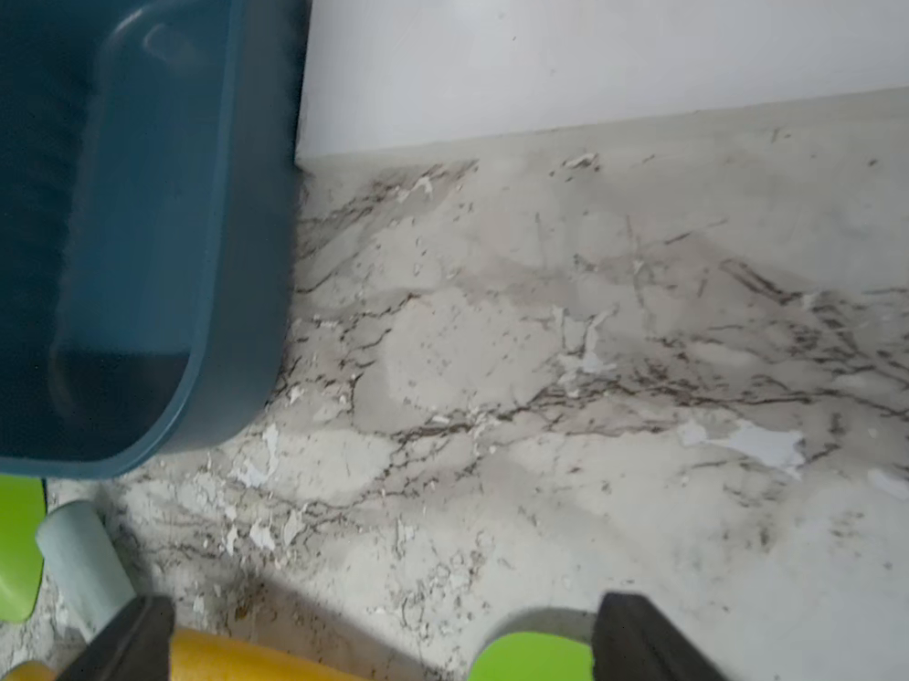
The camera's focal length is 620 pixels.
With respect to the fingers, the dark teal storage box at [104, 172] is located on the left.
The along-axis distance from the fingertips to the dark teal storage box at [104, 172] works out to 0.261 meters.
